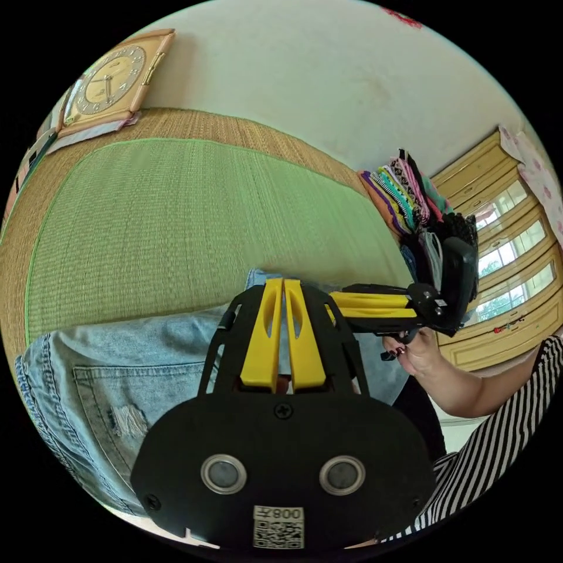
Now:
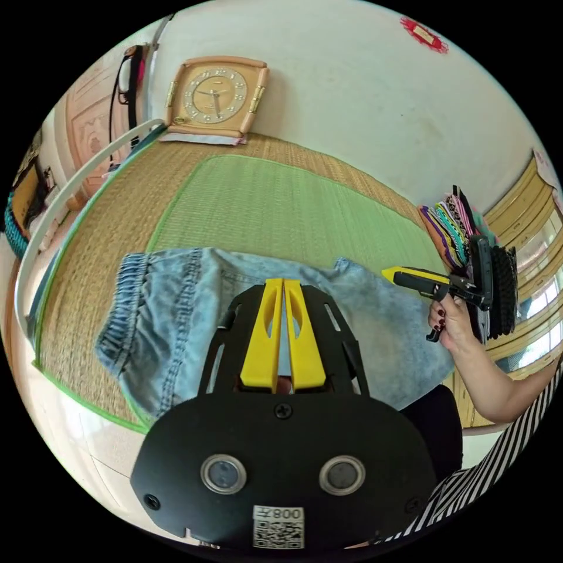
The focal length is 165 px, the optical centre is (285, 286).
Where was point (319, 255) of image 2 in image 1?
[220, 272]
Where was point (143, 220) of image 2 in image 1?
out of view
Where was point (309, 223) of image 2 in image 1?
[202, 219]
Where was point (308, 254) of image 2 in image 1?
[200, 277]
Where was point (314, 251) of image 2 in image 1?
[210, 267]
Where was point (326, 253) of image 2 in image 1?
[231, 265]
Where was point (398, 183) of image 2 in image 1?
[335, 147]
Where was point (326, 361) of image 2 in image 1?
on the gripper
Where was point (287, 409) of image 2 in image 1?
on the gripper
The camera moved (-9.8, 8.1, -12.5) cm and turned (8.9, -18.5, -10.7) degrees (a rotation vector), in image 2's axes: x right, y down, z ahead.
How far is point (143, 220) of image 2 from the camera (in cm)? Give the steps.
Same point in image 1: out of view, so can't triangulate
Depth ≈ 27.6 cm
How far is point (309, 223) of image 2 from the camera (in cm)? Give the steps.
Same point in image 1: (202, 219)
Lens distortion: too large to triangulate
Depth ≈ 41.9 cm
